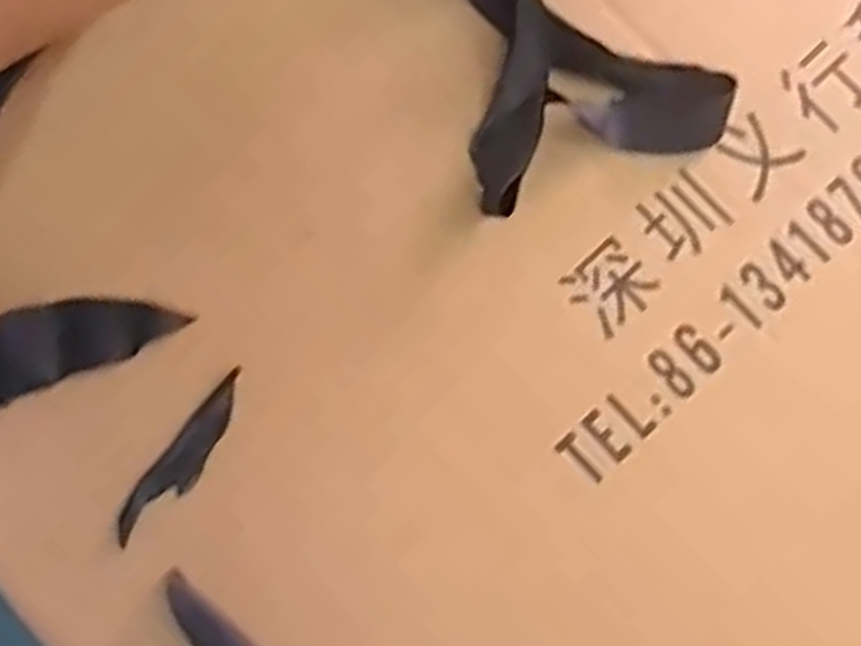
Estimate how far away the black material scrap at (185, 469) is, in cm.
34.4
